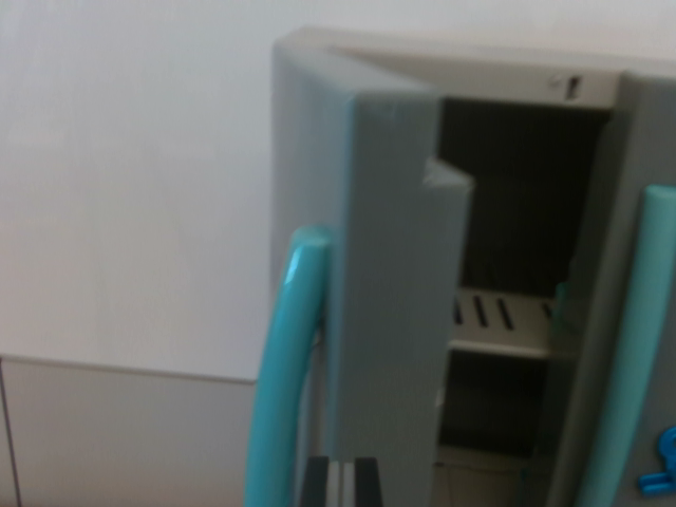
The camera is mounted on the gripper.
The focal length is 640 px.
<question>Estimate how far from the lens point (x=25, y=331) is. Answer in centimetres. No need to be exact.</question>
<answer>63 cm</answer>
<question>Estimate the distance from the camera to point (x=458, y=190). Answer in centimetres. No need to be exact.</question>
<answer>22 cm</answer>
<question>Camera-wise, point (x=475, y=90) or point (x=548, y=337), which is closer?</question>
<answer>point (x=475, y=90)</answer>
<question>What distance separates point (x=245, y=404) from the camera? Answer in centimetres. No need to be exact.</question>
<answer>67 cm</answer>
<question>Depth reading at point (x=2, y=380)? Answer in centimetres. No need to be exact.</question>
<answer>65 cm</answer>
<question>Find the distance between point (x=173, y=221) and point (x=475, y=90). Answer in centimetres. No need to be exact.</question>
<answer>34 cm</answer>
